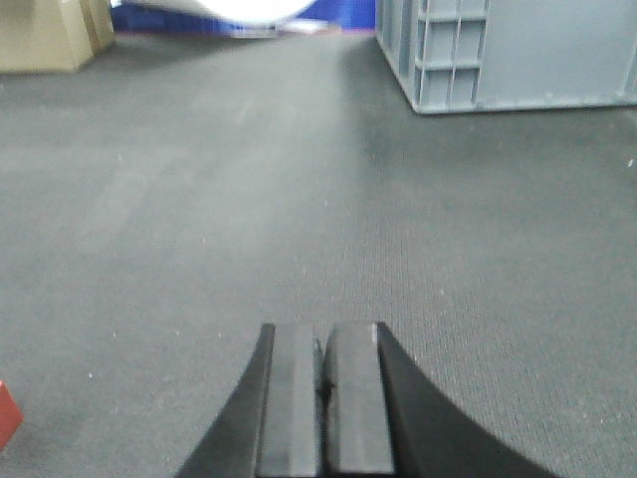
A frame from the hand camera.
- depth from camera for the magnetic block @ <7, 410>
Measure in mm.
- 292 mm
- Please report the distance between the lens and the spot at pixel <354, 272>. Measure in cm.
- 42.3 cm
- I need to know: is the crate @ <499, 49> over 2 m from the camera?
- No
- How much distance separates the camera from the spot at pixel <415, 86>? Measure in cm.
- 74.2 cm
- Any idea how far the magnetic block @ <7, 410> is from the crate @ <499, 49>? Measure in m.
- 0.686 m
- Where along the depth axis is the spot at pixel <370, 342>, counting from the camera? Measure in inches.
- 3.9 in
